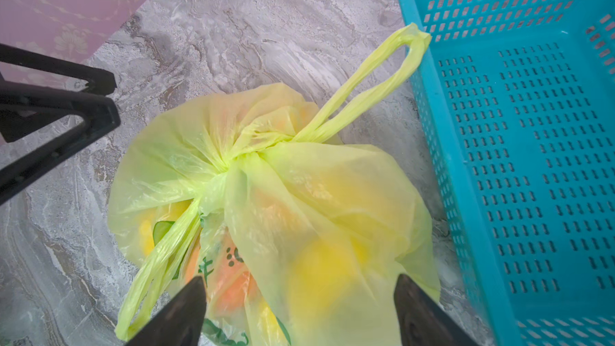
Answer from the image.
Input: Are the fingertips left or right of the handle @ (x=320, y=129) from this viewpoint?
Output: left
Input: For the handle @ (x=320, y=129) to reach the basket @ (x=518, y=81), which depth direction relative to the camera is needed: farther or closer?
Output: farther
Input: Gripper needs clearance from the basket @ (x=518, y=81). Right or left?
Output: left
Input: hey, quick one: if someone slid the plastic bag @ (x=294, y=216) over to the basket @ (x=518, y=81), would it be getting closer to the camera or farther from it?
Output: farther
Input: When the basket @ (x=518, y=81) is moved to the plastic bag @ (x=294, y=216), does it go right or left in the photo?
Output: left
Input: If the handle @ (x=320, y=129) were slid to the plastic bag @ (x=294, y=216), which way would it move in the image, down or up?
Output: down
